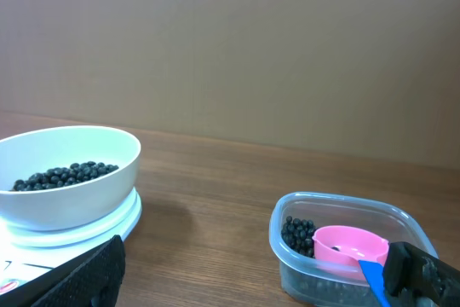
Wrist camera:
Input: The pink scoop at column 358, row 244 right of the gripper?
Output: Yes
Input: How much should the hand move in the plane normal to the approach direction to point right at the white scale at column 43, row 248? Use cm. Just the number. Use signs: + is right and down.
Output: -22.5, 13.7
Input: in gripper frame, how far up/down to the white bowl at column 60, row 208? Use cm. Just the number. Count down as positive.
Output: 8.7
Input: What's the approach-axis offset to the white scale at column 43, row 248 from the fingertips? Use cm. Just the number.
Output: 14.4
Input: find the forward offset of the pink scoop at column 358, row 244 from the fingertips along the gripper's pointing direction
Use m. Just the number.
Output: 0.168
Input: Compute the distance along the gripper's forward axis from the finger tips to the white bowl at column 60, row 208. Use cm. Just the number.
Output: 14.4
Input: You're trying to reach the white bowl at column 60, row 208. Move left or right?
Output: left
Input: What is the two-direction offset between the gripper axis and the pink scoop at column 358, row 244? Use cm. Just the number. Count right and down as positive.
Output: 11.0, 15.0
